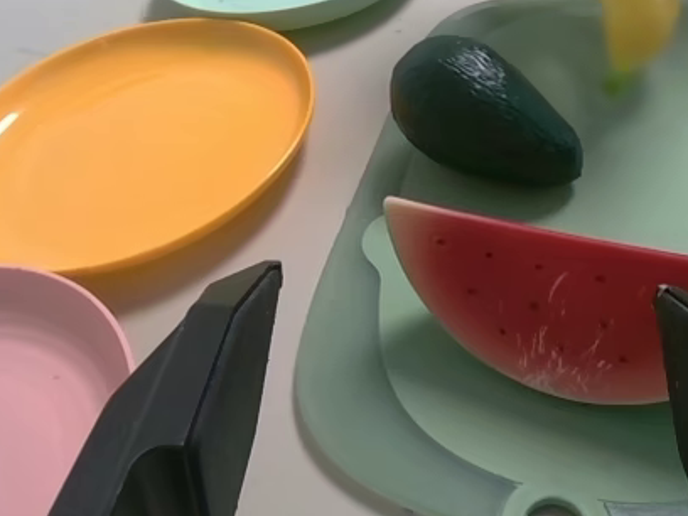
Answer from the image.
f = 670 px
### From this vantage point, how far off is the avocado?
29.0cm

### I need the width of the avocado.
5.4cm

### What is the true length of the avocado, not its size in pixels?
8.8cm

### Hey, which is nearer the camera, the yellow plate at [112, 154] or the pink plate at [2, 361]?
The pink plate

